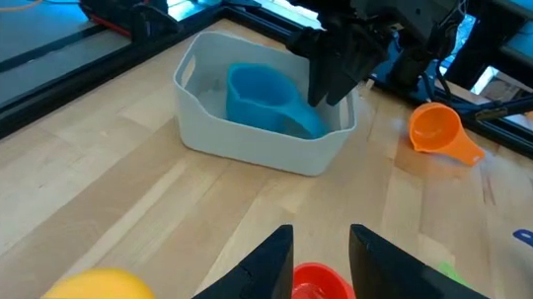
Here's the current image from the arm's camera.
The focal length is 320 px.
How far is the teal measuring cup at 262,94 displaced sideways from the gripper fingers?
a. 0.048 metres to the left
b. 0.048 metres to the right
a.

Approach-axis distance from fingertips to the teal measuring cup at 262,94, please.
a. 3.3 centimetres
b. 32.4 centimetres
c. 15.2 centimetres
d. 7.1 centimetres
b.

